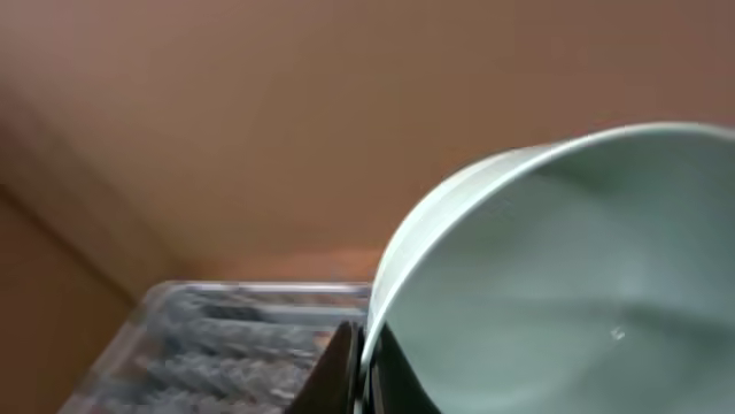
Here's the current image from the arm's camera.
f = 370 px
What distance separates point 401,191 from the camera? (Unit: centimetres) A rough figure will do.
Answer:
50 centimetres
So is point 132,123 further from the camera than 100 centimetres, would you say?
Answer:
No
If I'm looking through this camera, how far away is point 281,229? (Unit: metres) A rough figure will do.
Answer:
0.61 metres
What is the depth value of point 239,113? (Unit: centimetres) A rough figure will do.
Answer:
46 centimetres
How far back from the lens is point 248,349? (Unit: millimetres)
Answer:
491 millimetres
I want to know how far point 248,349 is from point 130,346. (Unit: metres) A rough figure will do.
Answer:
0.17 metres
